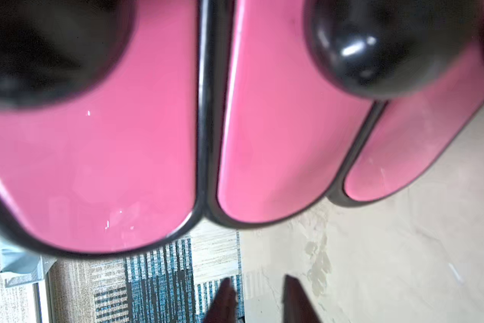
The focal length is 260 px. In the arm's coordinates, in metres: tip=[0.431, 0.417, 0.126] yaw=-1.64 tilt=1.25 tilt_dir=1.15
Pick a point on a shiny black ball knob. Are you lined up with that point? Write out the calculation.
Shiny black ball knob: pixel (388, 23)
Going straight down, the gripper lands at: (463, 245)
Error right in the picture ≈ 0.046 m (measured parallel to the ground, though from here the point appears left of the landing spot)
Error up in the picture ≈ 0.076 m
Picture right, in the arm's axes = (cos(yaw), sin(yaw)) = (cos(-1.64), sin(-1.64)) = (-0.069, -0.998)
Picture up, in the arm's axes = (-sin(yaw), cos(yaw)) = (0.998, -0.069)
Move = error right · picture right + error up · picture up = 0.046 · (-0.069, -0.998) + 0.076 · (0.998, -0.069) = (0.073, -0.051) m
Target = tip + move = (0.431, 0.417) + (0.073, -0.051) = (0.504, 0.366) m
Distance to move = √(0.073² + (-0.051)²) = 0.089 m
Lined up (within 0.02 m)? 0.089 ≥ 0.02, so no
